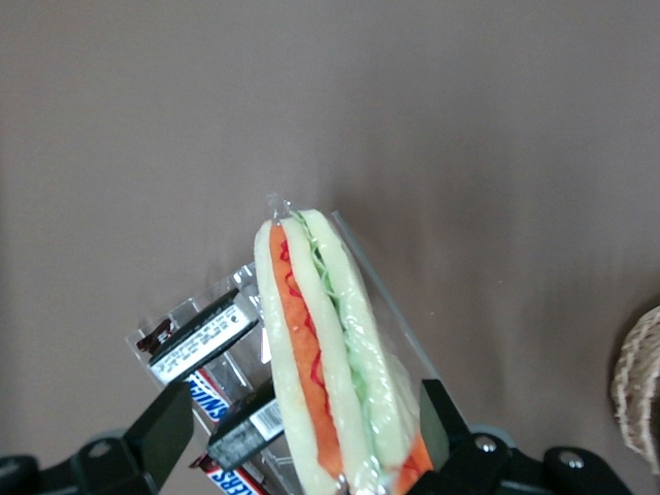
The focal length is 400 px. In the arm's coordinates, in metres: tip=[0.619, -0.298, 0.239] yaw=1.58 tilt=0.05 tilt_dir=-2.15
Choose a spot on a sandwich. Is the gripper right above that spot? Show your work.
Sandwich: at (349, 409)
Spot straight below the gripper: (316, 358)
Offset right in the picture ≈ 0.015 m
Offset up in the picture ≈ -0.015 m
Picture right, in the arm's axes = (cos(yaw), sin(yaw)) = (cos(1.58), sin(1.58)) = (-0.009, 1.000)
Picture up, in the arm's axes = (-sin(yaw), cos(yaw)) = (-1.000, -0.009)
Move = offset right * picture right + offset up * picture up = 0.015 * (-0.009, 1.000) + (-0.015) * (-1.000, -0.009) = (0.015, 0.015) m
Target = tip + move = (0.619, -0.298) + (0.015, 0.015) = (0.634, -0.283) m
Distance to move = sqrt(0.015^2 + 0.015^2) = 0.021 m
Lined up (within 0.02 m)? 0.021 >= 0.02, so no
